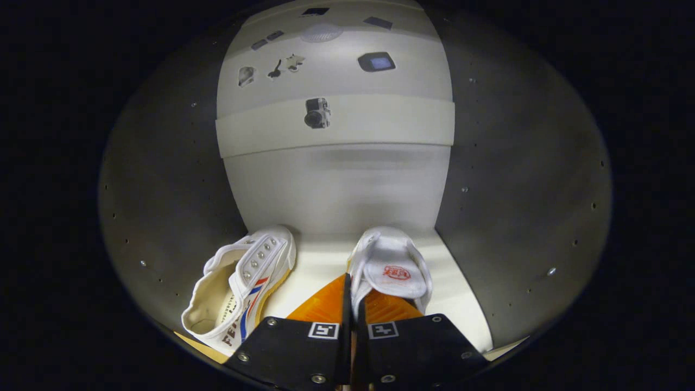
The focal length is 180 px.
### What is the depth value of the cabinet floor at pixel (325, 254)? In cm, please. A rough figure will do. Leave out the unit.
24

### How much distance lies between the cabinet floor at pixel (325, 254) and point (317, 263), point to point? In cm, please. A rough figure will do. Leave out the unit.
2

### Could you estimate how far point (347, 173) is from the camera? In cm, please. A rough figure will do. Leave out the unit.
22

### what is distance of point (417, 147) to the camera
In cm, please. A rough figure will do. Leave out the unit.
20

### Tell me the distance between point (301, 263) and point (308, 131). In cm, please. A rough figure will do. Leave out the unit.
20

